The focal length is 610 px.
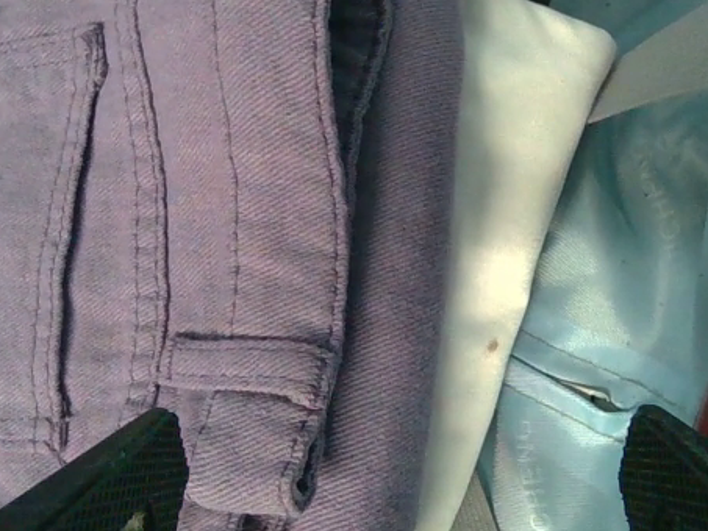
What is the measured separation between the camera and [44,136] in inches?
7.98

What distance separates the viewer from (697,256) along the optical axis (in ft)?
0.521

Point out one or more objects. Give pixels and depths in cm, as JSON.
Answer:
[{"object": "white garment", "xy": [519, 171], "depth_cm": 16.5}]

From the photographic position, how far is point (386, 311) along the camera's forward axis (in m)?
0.152

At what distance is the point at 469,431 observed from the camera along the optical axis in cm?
17.9

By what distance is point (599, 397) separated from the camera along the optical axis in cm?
17.2

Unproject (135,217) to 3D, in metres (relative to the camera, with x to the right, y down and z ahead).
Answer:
(-0.064, -0.014, 0.182)

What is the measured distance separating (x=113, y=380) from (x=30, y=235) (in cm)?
5.8

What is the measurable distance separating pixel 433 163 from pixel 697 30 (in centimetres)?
7.1

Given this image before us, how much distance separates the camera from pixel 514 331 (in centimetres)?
17.9

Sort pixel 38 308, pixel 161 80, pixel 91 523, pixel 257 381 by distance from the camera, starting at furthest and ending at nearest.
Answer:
pixel 38 308, pixel 161 80, pixel 257 381, pixel 91 523

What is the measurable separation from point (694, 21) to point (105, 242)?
17.2 cm

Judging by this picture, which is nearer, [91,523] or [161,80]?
[91,523]

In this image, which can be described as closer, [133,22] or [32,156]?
[133,22]

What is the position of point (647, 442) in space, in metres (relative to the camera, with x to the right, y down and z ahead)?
(0.041, 0.025, 0.085)

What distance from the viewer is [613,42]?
0.161 metres

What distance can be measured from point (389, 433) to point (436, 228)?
5.3cm

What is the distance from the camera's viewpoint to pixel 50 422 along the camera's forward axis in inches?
7.31
